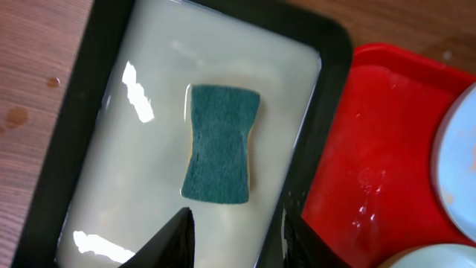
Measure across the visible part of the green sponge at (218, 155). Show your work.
Real size ≈ 8.8 cm
Edge pixels: (213, 201), (226, 86)
Size in pixels = √((226 - 213)² + (201 - 86)²) = 116 px
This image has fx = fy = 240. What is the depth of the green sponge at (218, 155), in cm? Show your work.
Depth = focal length × real size / size in pixels = 240 × 8.8 / 116 = 18.2 cm
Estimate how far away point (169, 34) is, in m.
0.206
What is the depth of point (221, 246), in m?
0.214
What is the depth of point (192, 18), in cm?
20.6
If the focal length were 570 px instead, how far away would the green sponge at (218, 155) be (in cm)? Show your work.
Depth = focal length × real size / size in pixels = 570 × 8.8 / 116 = 43.2 cm
